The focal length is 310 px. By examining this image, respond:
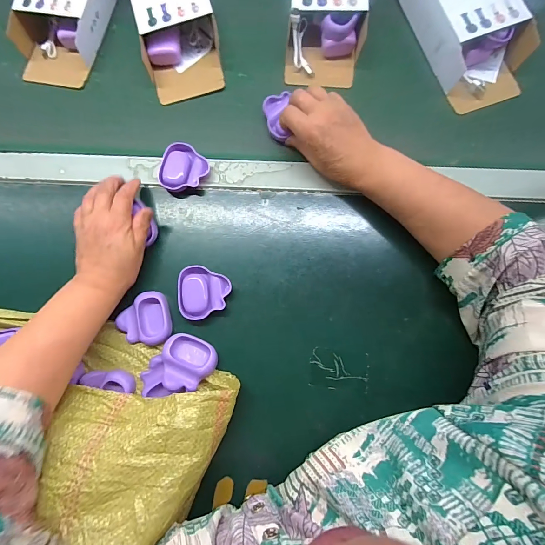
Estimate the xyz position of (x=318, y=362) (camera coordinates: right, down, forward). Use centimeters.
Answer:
(5.4, 10.6, 36.3)

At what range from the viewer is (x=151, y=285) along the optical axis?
1.243 ft

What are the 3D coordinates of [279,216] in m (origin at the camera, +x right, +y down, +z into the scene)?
(0.009, -0.072, 0.393)

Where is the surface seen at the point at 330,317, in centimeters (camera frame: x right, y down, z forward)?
(6.9, 5.4, 36.9)

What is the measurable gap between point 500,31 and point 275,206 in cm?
33.7

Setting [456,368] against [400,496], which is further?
[456,368]

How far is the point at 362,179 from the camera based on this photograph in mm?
354

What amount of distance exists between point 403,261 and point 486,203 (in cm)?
10.2

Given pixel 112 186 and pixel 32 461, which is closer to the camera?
pixel 32 461

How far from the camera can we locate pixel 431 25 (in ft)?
1.290

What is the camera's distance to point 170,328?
14.54 inches

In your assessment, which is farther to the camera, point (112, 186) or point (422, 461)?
point (112, 186)

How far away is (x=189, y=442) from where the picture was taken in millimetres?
290

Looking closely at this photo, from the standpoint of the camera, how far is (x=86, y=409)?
1.041 feet

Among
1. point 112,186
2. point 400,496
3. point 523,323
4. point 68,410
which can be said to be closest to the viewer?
point 400,496

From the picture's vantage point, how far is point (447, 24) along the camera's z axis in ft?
1.214

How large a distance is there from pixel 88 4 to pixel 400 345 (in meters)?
0.587

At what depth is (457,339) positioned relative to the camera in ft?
1.146

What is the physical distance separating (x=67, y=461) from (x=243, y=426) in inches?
6.76

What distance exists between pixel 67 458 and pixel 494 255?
1.467 ft

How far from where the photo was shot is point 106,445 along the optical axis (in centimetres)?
28.7

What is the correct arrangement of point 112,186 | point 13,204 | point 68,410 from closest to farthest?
point 68,410 → point 112,186 → point 13,204

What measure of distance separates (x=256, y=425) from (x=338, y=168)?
1.028 feet
